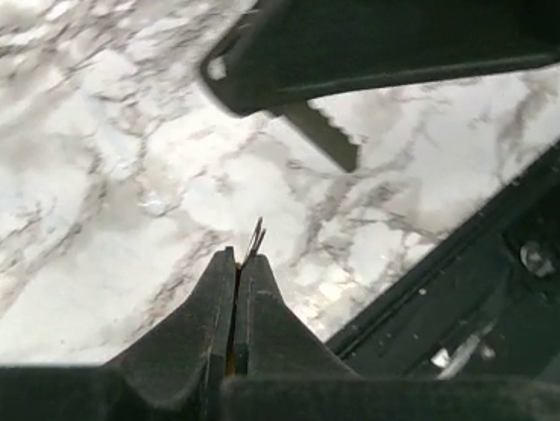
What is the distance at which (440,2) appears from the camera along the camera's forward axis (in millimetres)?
135

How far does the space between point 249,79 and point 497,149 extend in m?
0.46

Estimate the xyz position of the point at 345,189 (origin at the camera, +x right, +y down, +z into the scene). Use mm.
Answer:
(53, -18, 485)

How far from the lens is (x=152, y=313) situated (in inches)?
16.24

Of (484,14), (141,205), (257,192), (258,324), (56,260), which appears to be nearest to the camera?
(258,324)

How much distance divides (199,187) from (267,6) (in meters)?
0.32

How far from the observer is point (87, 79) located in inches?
16.90

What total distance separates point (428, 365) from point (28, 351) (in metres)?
0.30

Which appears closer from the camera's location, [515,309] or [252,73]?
[252,73]

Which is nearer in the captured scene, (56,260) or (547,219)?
(56,260)

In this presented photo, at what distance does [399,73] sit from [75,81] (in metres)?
0.34

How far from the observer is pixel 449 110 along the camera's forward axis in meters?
0.54

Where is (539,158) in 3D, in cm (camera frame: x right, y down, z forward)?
(24.5, -4.9, 56.4)

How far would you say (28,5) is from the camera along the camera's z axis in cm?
42.5

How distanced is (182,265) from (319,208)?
118 mm

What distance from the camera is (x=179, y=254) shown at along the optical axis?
0.43 meters

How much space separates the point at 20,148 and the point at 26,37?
0.275 ft

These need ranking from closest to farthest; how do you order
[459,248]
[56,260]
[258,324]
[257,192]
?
1. [258,324]
2. [56,260]
3. [257,192]
4. [459,248]

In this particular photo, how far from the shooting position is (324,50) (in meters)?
0.14

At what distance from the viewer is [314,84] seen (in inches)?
5.57

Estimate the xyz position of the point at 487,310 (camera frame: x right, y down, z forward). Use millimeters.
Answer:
(176, 84, 507)

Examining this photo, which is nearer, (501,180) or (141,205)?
(141,205)

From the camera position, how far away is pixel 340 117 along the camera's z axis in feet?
1.63
